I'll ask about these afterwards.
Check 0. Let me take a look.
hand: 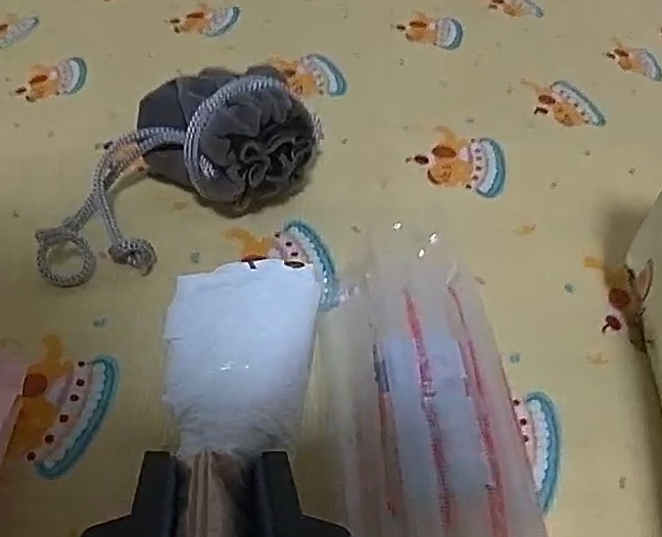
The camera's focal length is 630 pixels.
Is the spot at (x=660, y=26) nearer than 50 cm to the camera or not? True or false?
true
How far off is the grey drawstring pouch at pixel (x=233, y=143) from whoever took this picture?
18.1 cm or so.
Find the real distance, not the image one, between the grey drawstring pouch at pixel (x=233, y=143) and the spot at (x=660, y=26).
They're about 32.9 cm apart.
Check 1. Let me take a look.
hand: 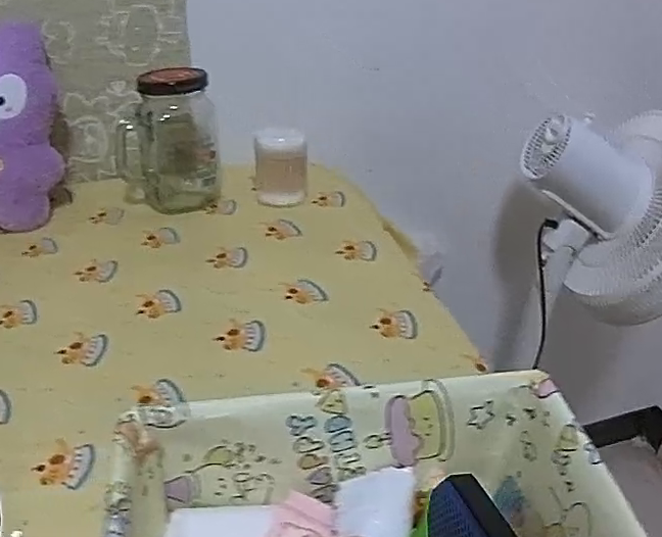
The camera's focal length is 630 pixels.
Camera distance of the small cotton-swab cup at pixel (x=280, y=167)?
Approximately 64.0 cm.
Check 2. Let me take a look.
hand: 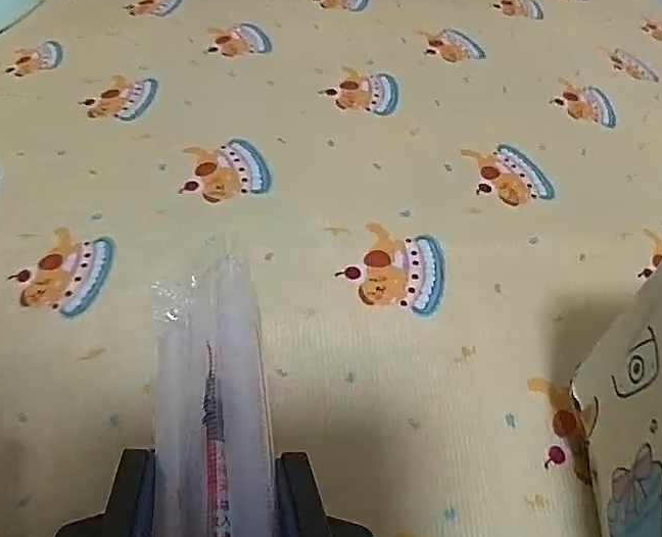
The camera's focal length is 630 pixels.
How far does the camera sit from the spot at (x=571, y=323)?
20.6 cm, roughly.
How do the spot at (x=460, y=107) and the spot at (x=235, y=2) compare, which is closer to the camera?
Pretty sure it's the spot at (x=460, y=107).
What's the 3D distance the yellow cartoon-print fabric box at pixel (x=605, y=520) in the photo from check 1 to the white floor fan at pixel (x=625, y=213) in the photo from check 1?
~58.4 cm
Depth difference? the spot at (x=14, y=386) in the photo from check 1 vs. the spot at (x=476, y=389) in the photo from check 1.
It's 11.3 cm farther away.
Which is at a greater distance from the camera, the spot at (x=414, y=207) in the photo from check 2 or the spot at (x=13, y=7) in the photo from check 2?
The spot at (x=13, y=7) in the photo from check 2 is further away.
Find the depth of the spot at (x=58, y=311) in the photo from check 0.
17.1 cm, roughly.
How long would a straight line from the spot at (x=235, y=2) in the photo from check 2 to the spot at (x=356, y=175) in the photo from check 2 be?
Roughly 18.3 cm in a straight line.
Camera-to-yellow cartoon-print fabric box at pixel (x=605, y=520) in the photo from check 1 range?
Its depth is about 21.6 cm.
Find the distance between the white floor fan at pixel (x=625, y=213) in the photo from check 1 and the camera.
I'd say 71.5 cm.
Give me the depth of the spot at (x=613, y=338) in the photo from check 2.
Depth: 15.1 cm.
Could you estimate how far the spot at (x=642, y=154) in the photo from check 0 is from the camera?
It's about 24.4 cm away.
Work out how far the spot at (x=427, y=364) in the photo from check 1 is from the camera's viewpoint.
Maybe 43.8 cm.
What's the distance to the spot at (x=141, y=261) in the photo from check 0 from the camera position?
Depth: 18.3 cm.
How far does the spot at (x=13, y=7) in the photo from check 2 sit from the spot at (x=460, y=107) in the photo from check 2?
I get 29.5 cm.
